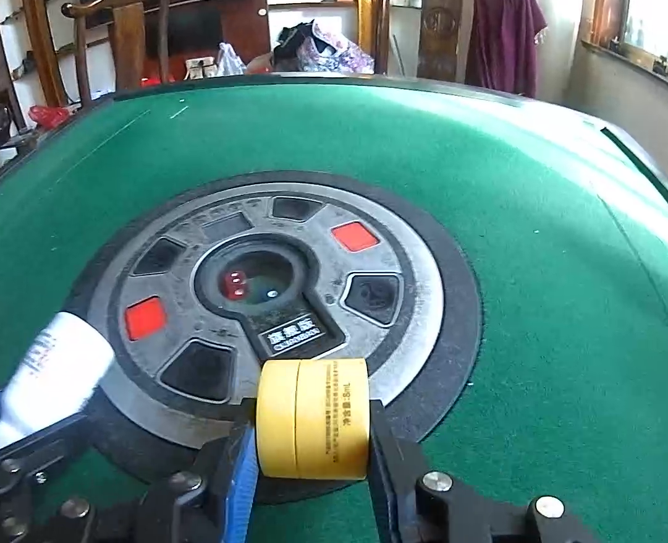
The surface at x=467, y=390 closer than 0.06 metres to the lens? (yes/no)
no
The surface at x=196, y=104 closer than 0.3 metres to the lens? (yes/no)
no
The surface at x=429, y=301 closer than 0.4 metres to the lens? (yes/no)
yes
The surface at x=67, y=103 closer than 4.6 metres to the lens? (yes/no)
yes
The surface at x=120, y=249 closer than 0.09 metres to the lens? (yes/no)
no
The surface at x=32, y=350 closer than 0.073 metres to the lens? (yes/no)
no
